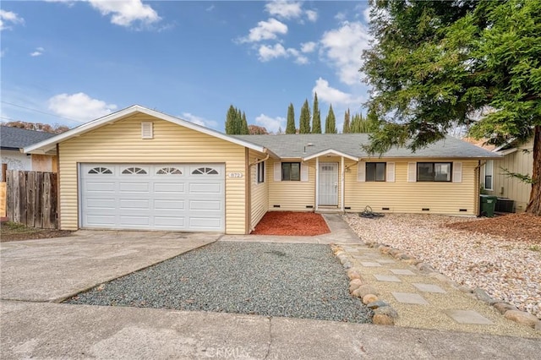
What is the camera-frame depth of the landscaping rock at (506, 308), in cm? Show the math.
Edge pixels: (495, 303), (517, 310)
True size parallel to the image plane ≈ 28.5 cm
Apparent size = √((517 − 495)² + (310 − 303)²) = 23 px
Focal length ≈ 250 px
Distance = focal length × true size / apparent size = 250 × 28.5 / 23 = 309.8 cm
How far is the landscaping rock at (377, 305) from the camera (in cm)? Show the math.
Edge pixels: (367, 306), (385, 302)
True size parallel to the image plane ≈ 23.5 cm
Apparent size = √((385 − 367)² + (306 − 302)²) = 18 px
Distance = focal length × true size / apparent size = 250 × 23.5 / 18 = 326.4 cm
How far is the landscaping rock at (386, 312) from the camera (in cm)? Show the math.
Edge pixels: (373, 310), (397, 315)
True size parallel to the image plane ≈ 28.5 cm
Apparent size = √((397 − 373)² + (315 − 310)²) = 25 px
Distance = focal length × true size / apparent size = 250 × 28.5 / 25 = 285.0 cm
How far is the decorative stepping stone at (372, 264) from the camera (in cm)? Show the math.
Edge pixels: (361, 264), (380, 264)
True size parallel to the image plane ≈ 37.5 cm
Apparent size = 380 − 361 = 19 px
Distance = focal length × true size / apparent size = 250 × 37.5 / 19 = 493.4 cm
